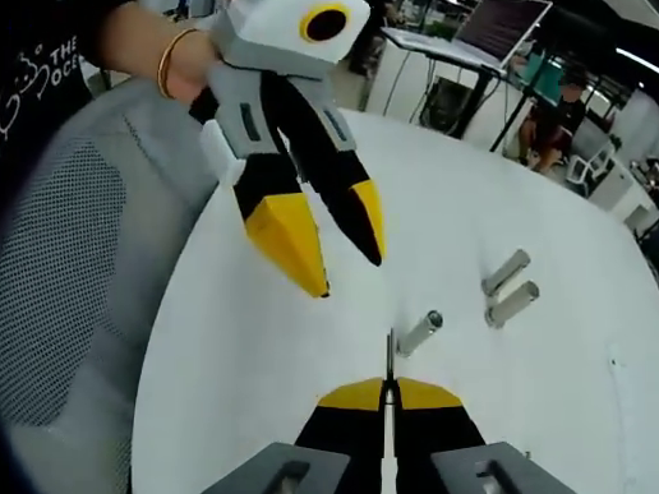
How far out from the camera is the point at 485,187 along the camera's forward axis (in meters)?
0.40

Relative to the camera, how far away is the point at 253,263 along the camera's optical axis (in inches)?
9.64

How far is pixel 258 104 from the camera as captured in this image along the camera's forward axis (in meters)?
0.11

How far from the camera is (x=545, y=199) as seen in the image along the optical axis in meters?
0.43

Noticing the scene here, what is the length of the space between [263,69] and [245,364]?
195 millimetres

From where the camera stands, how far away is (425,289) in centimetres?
25.3

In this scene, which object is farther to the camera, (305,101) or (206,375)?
(206,375)

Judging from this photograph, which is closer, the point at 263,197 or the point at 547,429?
the point at 263,197

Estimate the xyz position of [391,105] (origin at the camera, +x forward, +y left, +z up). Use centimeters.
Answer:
(178.7, -42.2, 106.8)

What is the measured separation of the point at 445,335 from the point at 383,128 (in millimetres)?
379

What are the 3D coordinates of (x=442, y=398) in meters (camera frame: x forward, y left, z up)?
(0.075, -0.036, -0.052)

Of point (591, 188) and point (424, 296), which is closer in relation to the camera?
point (424, 296)

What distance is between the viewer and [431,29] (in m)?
1.80

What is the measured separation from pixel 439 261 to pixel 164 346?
0.29 metres

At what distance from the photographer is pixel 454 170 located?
408 mm

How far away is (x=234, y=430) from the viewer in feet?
0.51

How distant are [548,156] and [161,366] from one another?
2.43 meters

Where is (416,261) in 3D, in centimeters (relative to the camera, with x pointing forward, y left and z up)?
(27.4, -9.2, -1.5)

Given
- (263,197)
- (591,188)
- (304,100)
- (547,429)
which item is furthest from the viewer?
(591,188)

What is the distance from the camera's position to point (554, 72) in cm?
92.9

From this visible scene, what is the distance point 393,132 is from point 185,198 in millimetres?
363

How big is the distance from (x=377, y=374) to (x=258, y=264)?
0.465 feet

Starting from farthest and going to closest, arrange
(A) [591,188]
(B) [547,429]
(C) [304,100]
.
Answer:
1. (A) [591,188]
2. (B) [547,429]
3. (C) [304,100]
